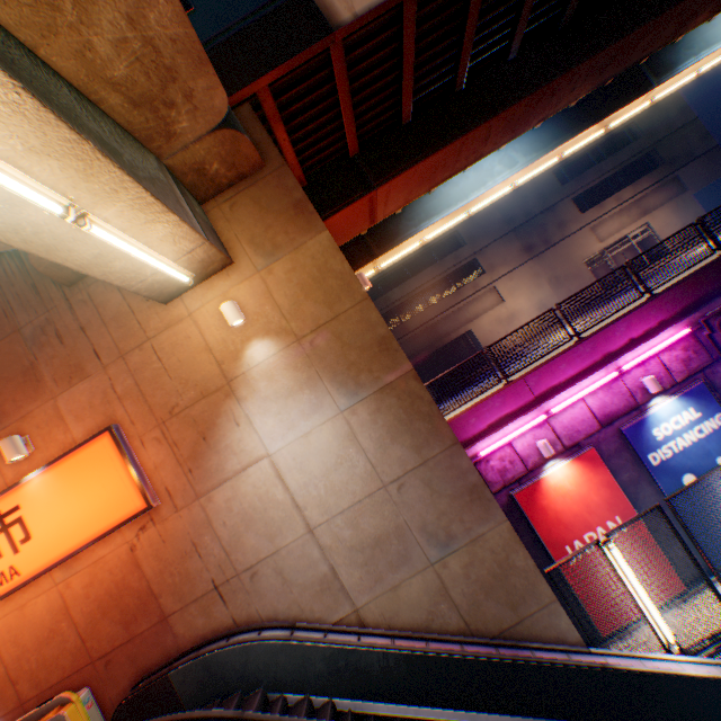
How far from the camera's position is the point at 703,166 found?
30953 millimetres

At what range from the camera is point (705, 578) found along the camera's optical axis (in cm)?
607

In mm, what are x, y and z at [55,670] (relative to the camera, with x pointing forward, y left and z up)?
(6402, 5412, -5512)

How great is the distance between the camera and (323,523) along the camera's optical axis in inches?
248

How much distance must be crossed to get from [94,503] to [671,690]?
9682 millimetres

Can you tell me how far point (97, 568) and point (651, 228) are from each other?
41223mm

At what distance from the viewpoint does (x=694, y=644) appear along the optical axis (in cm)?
618

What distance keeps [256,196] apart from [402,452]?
545cm

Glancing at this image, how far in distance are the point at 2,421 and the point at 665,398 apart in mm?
15674

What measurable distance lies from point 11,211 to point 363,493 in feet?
19.2

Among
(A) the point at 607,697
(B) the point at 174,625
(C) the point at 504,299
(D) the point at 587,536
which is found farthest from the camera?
(C) the point at 504,299

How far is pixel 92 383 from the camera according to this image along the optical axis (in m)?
6.74

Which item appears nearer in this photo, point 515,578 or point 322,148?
point 515,578

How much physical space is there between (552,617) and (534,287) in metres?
29.7

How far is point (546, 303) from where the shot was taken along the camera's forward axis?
30906mm

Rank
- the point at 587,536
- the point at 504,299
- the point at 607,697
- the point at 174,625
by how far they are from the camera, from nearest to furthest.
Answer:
the point at 607,697 → the point at 174,625 → the point at 587,536 → the point at 504,299

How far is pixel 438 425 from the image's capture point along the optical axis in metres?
6.31

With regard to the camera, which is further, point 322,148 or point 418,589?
point 322,148

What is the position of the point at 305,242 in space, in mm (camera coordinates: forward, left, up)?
(6691, 1014, 2185)

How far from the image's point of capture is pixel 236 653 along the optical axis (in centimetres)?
575

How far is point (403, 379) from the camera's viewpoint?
21.0 ft

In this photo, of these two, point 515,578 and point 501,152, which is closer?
point 515,578

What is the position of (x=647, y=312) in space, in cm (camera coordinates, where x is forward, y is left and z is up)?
(1036, -824, 138)
